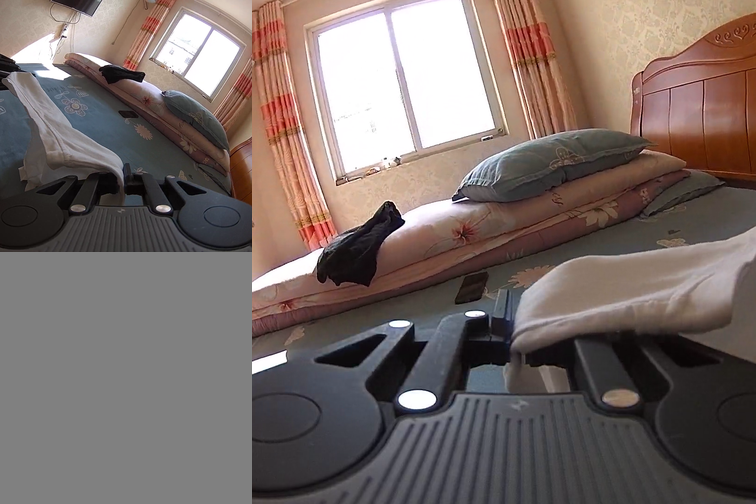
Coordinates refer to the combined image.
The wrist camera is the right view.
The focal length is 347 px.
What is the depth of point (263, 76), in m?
1.999
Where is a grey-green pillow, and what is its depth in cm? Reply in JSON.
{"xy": [551, 163], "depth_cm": 112.3}
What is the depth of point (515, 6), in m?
2.384
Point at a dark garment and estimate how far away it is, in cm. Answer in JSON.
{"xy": [361, 245], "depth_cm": 98.4}
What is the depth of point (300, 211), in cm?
223.4
